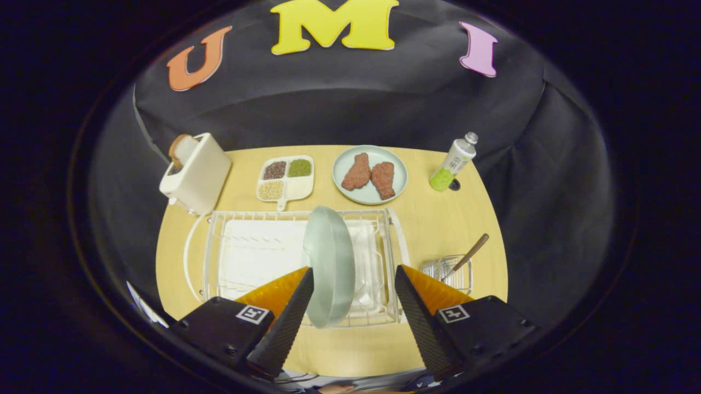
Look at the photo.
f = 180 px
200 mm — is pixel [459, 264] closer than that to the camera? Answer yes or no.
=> No.
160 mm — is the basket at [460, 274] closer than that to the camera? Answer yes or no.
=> No.
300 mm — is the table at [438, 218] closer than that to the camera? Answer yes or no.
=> No.
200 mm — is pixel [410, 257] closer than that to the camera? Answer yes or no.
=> No.
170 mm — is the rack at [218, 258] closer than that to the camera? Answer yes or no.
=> No.
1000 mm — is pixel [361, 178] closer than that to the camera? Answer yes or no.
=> Yes.
